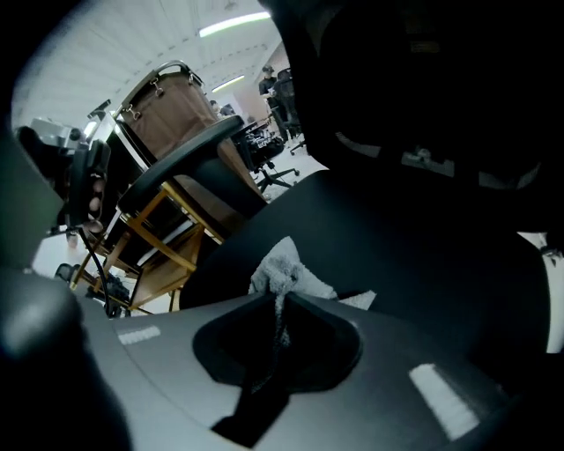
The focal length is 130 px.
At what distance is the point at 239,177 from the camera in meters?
0.251

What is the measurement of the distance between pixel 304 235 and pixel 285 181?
1389 millimetres

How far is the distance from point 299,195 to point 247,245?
0.442 ft

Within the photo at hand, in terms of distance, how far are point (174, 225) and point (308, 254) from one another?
66.7 cm

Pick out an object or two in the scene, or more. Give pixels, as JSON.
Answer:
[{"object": "white cloth", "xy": [284, 274]}]

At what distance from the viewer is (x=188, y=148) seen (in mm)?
163

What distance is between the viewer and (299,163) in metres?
1.729

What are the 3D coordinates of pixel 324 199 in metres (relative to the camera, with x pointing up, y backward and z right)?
(0.050, -0.232, 0.076)

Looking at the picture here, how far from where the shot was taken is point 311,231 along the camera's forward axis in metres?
0.196

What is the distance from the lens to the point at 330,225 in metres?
0.194

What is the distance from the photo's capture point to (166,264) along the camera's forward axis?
1.563ft

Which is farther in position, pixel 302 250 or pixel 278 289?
pixel 302 250

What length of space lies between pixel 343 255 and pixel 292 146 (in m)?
2.635

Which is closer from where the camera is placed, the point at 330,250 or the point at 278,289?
the point at 278,289

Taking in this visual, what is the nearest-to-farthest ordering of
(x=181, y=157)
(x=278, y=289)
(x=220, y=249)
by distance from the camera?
(x=278, y=289) < (x=181, y=157) < (x=220, y=249)

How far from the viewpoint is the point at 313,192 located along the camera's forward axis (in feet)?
0.825

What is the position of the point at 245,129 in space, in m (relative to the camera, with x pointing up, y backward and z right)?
(0.705, -0.812, -0.269)

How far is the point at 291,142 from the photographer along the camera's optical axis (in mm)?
2353
